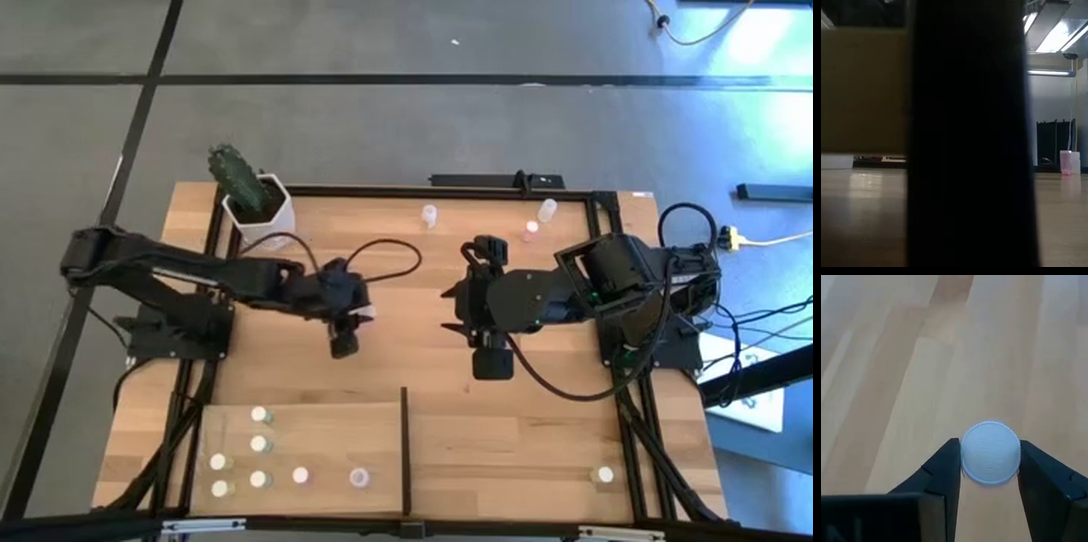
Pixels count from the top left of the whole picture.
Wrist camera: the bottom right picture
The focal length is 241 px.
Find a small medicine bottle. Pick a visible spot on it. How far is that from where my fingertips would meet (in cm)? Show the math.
Where the fingertips would meet: pixel (992, 452), depth: about 11.0 cm
Small medicine bottle: pixel (990, 452), depth: about 10.0 cm
Ahead = object depth - fingertip depth = 10.0 - 11.0 = -1.0 cm
Right of the fingertips: about -0.2 cm
Down from the fingertips: about -0.2 cm
Total distance = sqrt(ahead^2 + right^2 + down^2) = sqrt((-1.0)^2 + (-0.2)^2 + (-0.2)^2) = 1.0 cm
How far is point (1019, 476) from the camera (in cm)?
9.4
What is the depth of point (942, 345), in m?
0.291
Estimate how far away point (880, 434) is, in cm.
25.3
